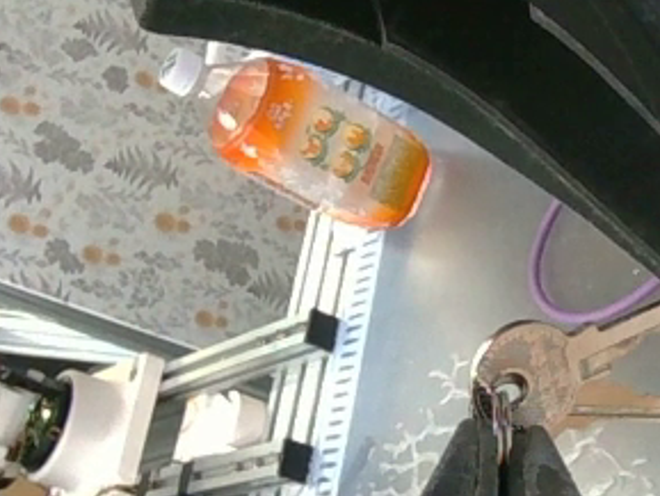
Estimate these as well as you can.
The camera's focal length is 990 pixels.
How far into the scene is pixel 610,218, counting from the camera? 16.1 cm
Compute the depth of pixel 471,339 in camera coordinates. 65.4 cm
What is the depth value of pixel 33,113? 214.2 cm
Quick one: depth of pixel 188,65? 71.1 cm
